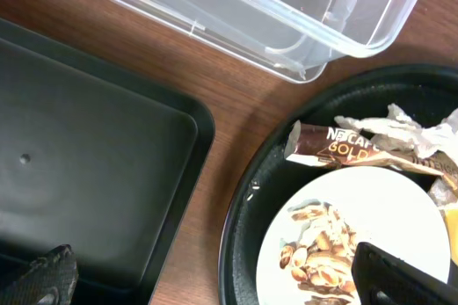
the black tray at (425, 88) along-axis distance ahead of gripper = 0.209m
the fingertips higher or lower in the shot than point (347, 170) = lower
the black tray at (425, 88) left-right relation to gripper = right
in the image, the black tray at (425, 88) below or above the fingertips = above
